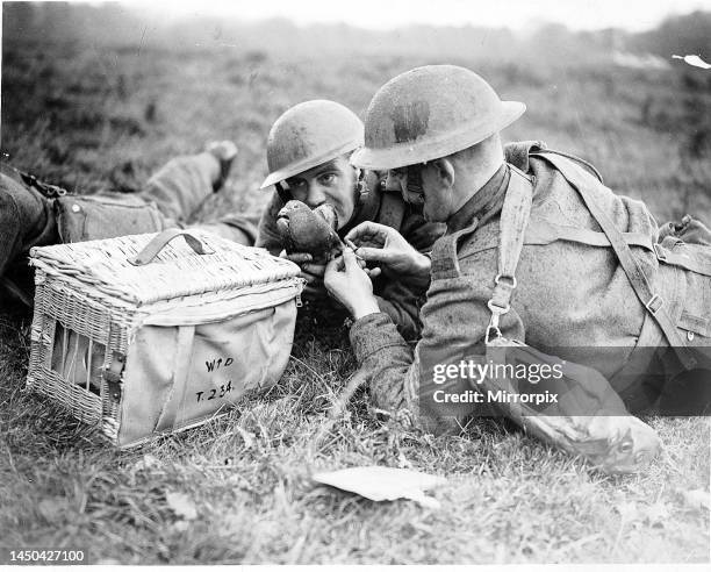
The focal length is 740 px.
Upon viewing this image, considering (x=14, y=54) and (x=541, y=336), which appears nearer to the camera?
(x=541, y=336)

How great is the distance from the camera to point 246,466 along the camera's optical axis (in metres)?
2.72

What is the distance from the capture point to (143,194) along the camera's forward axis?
4836mm

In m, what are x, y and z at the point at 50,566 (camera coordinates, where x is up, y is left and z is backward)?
(-0.93, 1.01, -2.43)

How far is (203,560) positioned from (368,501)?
0.59 m

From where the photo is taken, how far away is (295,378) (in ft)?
11.2

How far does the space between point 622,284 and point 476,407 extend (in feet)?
2.45

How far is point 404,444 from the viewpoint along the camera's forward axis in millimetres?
2934

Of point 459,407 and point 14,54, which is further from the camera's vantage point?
point 14,54

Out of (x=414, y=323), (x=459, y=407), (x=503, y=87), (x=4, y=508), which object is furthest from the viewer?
(x=503, y=87)

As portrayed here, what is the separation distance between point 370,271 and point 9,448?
1675mm

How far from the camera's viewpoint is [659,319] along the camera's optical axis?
291 centimetres

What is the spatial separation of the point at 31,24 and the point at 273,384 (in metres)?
2.41

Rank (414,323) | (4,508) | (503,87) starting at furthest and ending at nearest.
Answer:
(503,87) > (414,323) > (4,508)

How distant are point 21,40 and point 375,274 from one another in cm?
243

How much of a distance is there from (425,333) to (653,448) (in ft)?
3.17

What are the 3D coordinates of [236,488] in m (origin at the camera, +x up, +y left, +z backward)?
(-0.71, 0.42, -2.59)

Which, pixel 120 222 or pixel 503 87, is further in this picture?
pixel 503 87

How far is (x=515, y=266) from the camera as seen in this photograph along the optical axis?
2.72m

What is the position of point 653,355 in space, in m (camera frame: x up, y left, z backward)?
(-0.28, -1.20, -2.97)

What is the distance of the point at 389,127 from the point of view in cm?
285

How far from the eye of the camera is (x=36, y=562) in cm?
245

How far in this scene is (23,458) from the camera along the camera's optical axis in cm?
270
